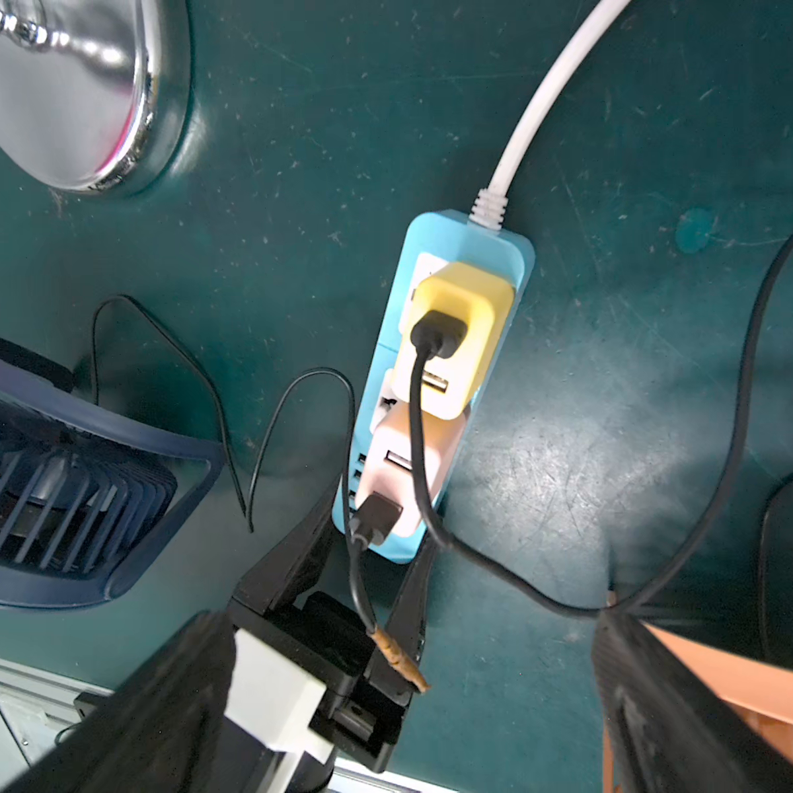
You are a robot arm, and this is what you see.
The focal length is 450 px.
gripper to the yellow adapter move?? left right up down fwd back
0.8 inches right, 2.1 inches up and 2.8 inches forward

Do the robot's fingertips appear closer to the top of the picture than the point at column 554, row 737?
Yes

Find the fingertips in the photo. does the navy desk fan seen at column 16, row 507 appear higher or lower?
Higher

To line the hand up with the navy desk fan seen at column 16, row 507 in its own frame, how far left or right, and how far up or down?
7.2 inches left and 2.1 inches down

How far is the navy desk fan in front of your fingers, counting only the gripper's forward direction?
Approx. 4.0 inches

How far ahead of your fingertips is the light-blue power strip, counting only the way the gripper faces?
Approx. 4.4 inches

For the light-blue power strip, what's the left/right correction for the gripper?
0.7 inches right

